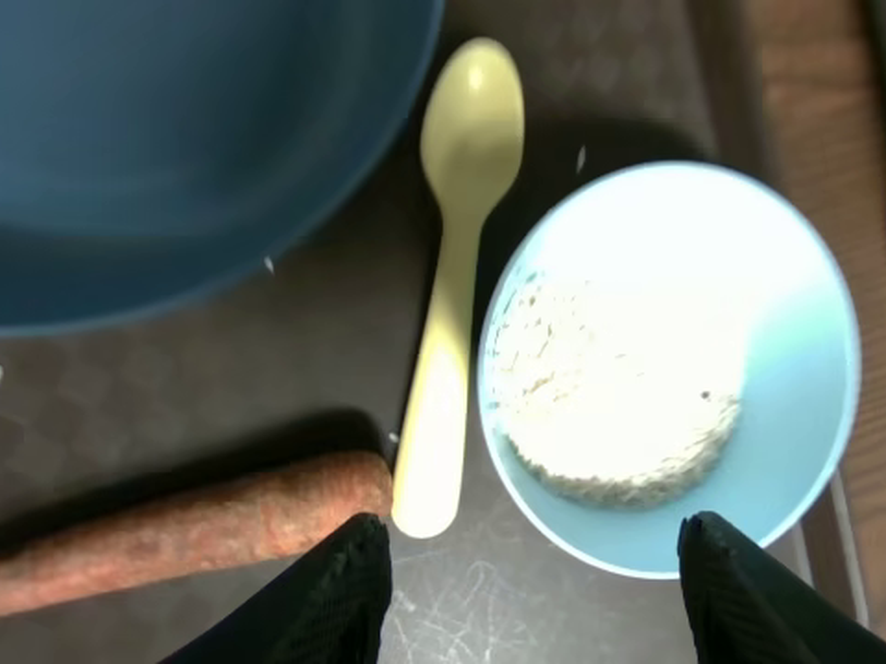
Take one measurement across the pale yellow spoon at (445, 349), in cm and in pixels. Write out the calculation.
Physical size: about 16.3 cm
Endpoints: (422, 536), (485, 39)
Size in the image = sqrt((485 - 422)^2 + (536 - 39)^2) = 501 px
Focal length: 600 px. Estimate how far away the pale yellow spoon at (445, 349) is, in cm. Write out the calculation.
Distance = focal length * physical size / size in the image = 600 * 16.3 / 501 = 19.5 cm
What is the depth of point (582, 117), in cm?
21.3
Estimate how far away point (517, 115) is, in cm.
19.6
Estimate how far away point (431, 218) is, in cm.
20.1
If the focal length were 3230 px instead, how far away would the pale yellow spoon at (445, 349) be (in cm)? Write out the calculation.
Distance = focal length * physical size / size in the image = 3230 * 16.3 / 501 = 105.1 cm
